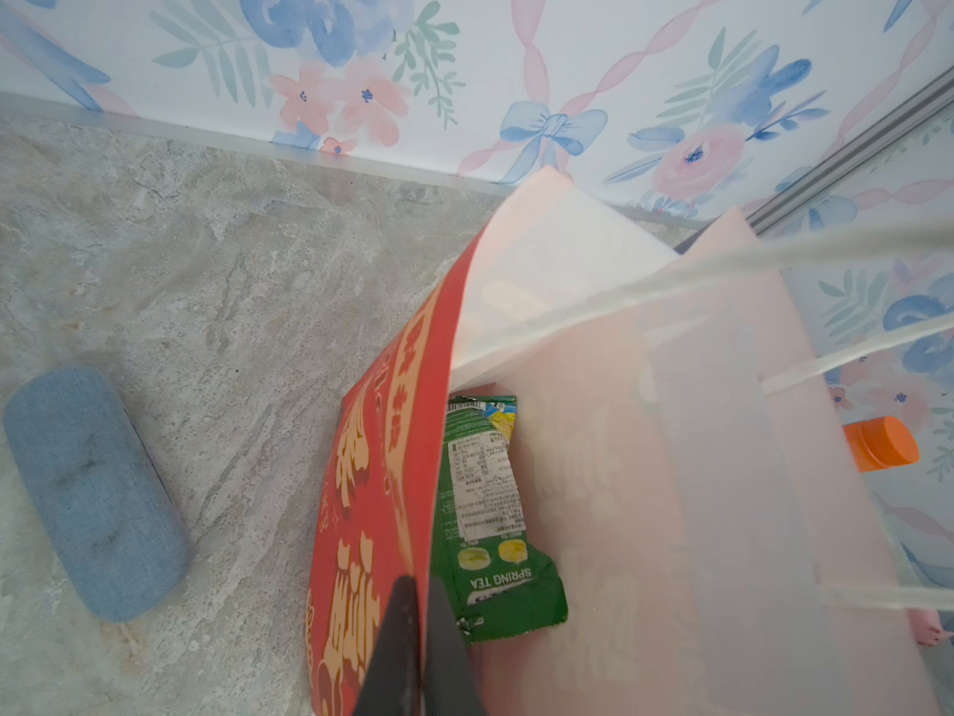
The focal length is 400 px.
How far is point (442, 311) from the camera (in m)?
0.100
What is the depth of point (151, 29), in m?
0.353
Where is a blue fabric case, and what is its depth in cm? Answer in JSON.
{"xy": [101, 498], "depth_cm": 24.5}
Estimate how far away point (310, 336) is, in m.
0.371
